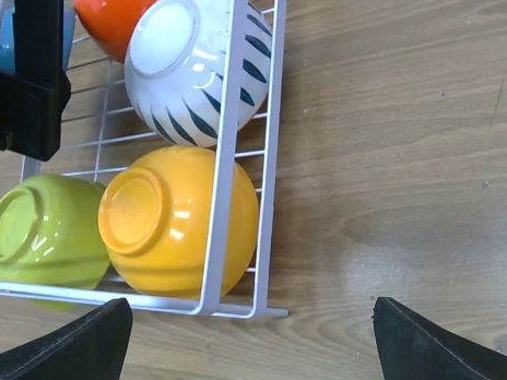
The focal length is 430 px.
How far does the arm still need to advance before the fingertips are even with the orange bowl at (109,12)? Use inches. 10.3 in
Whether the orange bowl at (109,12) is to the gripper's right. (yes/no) no
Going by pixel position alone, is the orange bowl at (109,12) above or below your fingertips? above
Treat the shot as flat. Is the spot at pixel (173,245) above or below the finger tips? above
